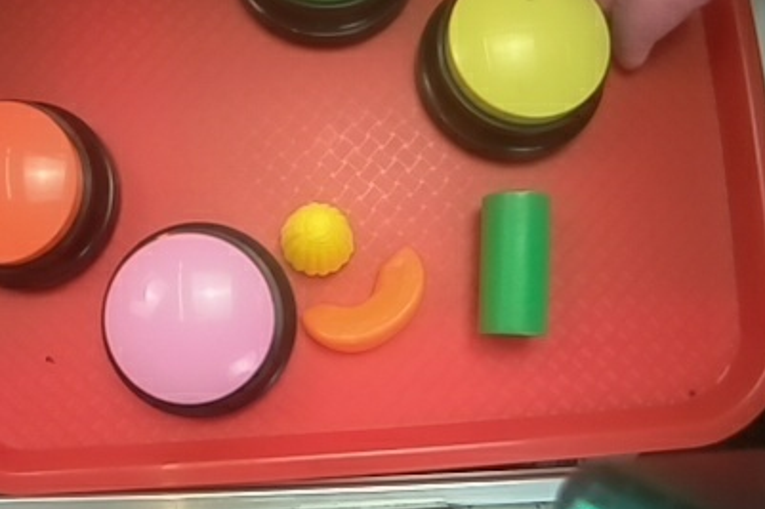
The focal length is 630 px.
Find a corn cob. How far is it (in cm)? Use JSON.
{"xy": [319, 241], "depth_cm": 27.3}
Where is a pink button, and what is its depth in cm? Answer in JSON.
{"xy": [197, 317], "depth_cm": 25.6}
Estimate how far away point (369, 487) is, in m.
0.28
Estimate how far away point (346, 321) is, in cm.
28.1
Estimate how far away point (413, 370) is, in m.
0.29
